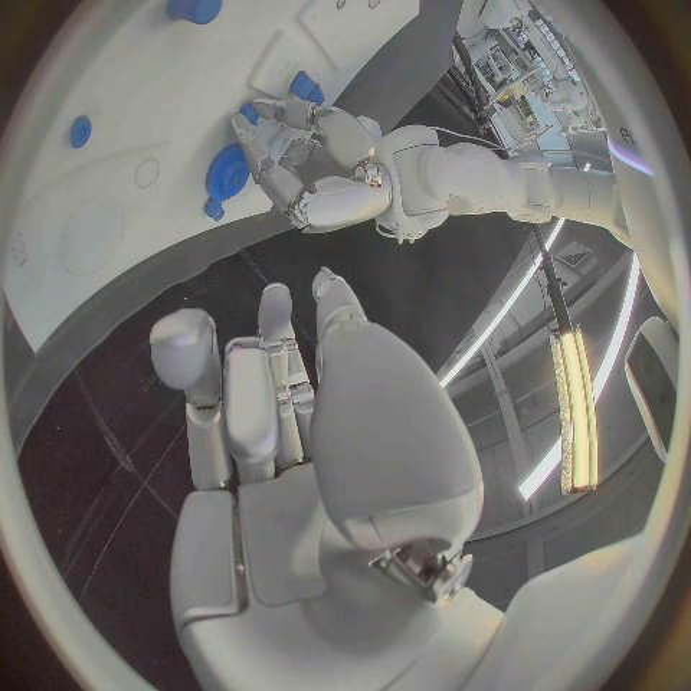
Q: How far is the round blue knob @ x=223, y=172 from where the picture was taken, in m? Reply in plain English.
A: The round blue knob @ x=223, y=172 lies at roughly 0.157 metres from the camera.
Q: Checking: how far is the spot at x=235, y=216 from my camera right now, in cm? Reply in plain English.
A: The spot at x=235, y=216 lies at roughly 26.0 centimetres from the camera.
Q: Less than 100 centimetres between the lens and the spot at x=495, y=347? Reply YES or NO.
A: NO
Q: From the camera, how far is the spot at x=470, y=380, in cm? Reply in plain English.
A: The spot at x=470, y=380 is at a depth of 236.5 centimetres.
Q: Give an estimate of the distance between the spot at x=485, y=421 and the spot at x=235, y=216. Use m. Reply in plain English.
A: The spot at x=485, y=421 and the spot at x=235, y=216 sit about 2.825 metres from each other.
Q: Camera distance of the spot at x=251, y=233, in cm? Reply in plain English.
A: The distance between the lens and the spot at x=251, y=233 is 34.8 centimetres.
